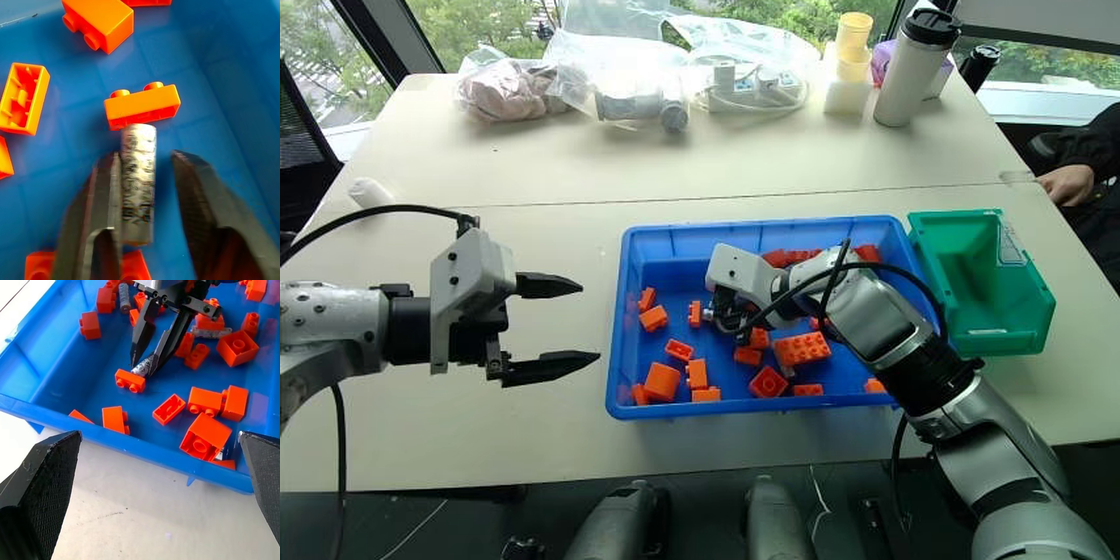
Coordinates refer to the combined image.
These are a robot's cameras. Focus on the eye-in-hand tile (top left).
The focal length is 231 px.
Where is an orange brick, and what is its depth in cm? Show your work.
Location: (142, 105)
Edge pixels: (105, 113), (179, 95)
Size in the image = sqrt((179 - 105)**2 + (113 - 95)**2) = 76 px
Real size ~ 3.1 cm
Distance from the camera = focal length * real size / size in the image = 231 * 3.1 / 76 = 9.4 cm
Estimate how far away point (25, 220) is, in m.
0.097
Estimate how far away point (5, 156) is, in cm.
10.0
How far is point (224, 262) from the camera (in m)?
0.060
